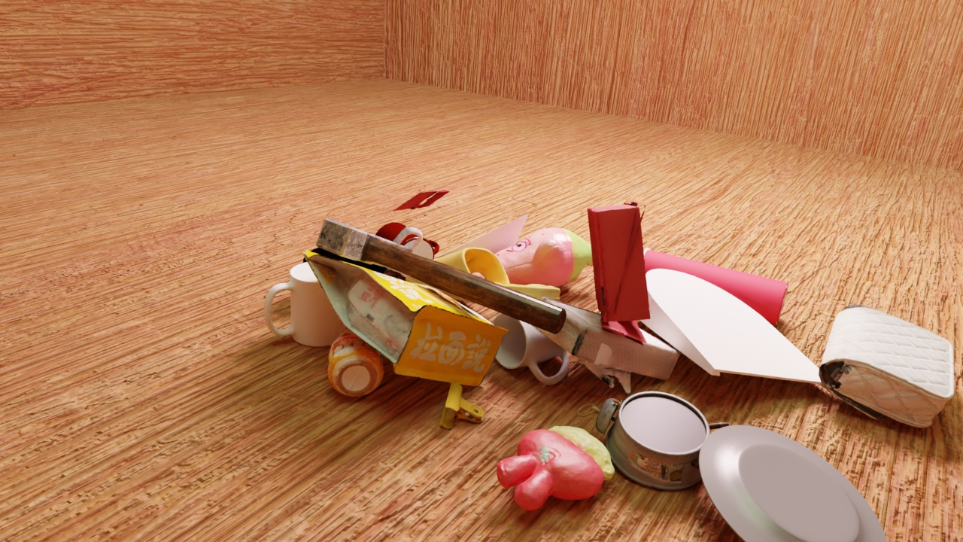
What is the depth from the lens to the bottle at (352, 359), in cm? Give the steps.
Opposite edges: (348, 330), (348, 397)
True size across the view ~ 7.8 cm
Size in pixels = 397 - 330 = 67 px
Focal length ~ 690 px
Distance from the camera = focal length * true size / size in pixels = 690 * 7.8 / 67 = 80.3 cm
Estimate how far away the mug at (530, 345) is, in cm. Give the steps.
Opposite edges: (492, 322), (568, 354)
True size across the view ~ 10.3 cm
Size in pixels = sqrt((568 - 492)**2 + (354 - 322)**2) = 82 px
Distance from the camera = focal length * true size / size in pixels = 690 * 10.3 / 82 = 86.7 cm
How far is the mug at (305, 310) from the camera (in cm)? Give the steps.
Opposite edges: (290, 269), (332, 343)
True size across the view ~ 11.0 cm
Size in pixels = sqrt((332 - 290)**2 + (343 - 269)**2) = 85 px
Distance from the camera = focal length * true size / size in pixels = 690 * 11.0 / 85 = 89.3 cm
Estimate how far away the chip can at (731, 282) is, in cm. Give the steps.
Opposite edges: (644, 265), (782, 304)
True size across the view ~ 22.6 cm
Size in pixels = sqrt((782 - 644)**2 + (304 - 265)**2) = 143 px
Distance from the camera = focal length * true size / size in pixels = 690 * 22.6 / 143 = 109.0 cm
